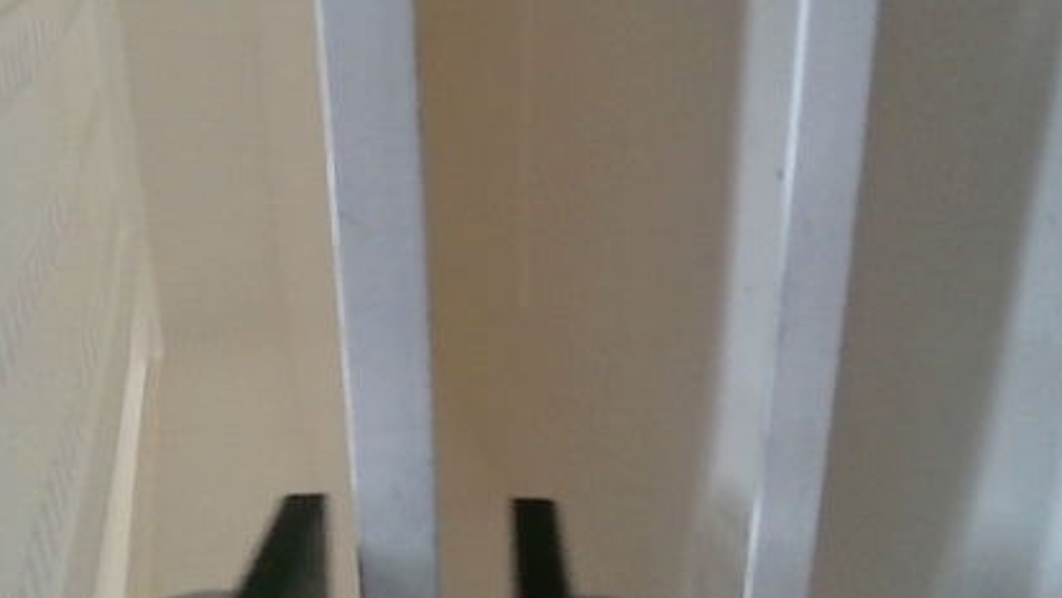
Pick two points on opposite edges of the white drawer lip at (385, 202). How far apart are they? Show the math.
Physical size ≈ 1.0 cm
Edge pixels: (329, 206), (421, 200)
Apparent size = √((421 - 329)² + (206 - 200)²) = 92 px
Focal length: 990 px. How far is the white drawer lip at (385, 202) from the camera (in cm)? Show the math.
Depth = focal length × physical size / apparent size = 990 × 1.0 / 92 = 10.8 cm
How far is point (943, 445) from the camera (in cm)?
20.8
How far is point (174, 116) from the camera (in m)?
0.459
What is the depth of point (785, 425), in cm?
15.3
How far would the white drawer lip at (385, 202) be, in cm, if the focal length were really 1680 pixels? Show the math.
Depth = focal length × physical size / apparent size = 1680 × 1.0 / 92 = 18.3 cm
